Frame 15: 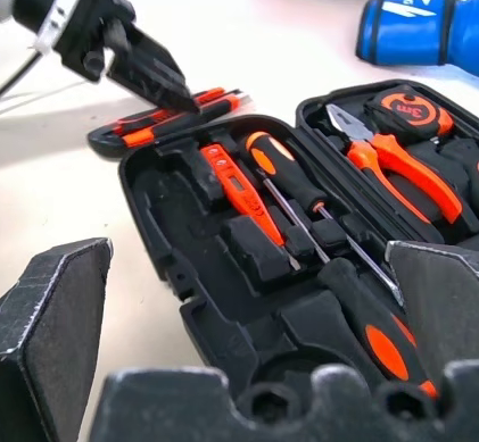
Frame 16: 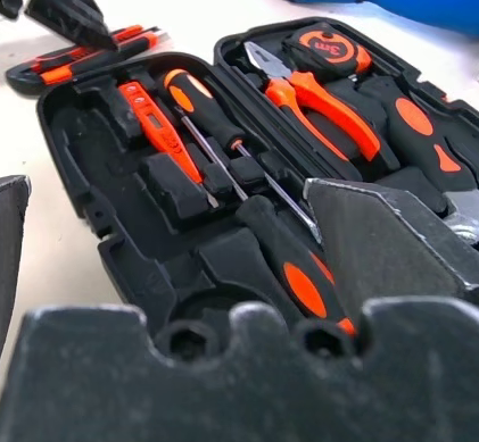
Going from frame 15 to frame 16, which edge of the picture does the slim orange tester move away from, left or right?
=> right
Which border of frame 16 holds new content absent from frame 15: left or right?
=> right
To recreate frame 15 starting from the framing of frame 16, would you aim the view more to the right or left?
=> left
